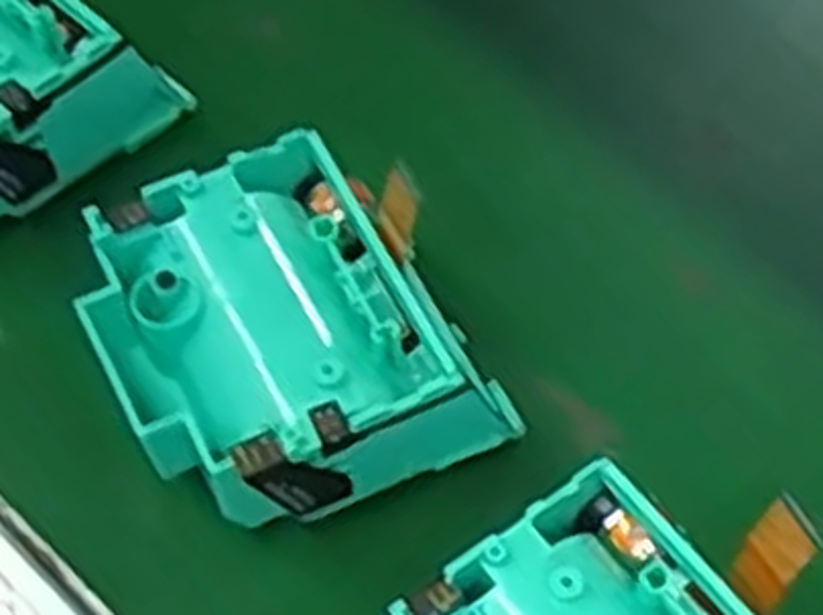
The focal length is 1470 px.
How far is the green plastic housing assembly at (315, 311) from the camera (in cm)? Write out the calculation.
Opposite edges: (187, 171), (347, 511)
Physical span ~ 8.3 cm
Apparent span = sqrt((347 - 187)**2 + (511 - 171)**2) = 376 px
Depth = focal length * physical span / apparent span = 1470 * 8.3 / 376 = 32.4 cm
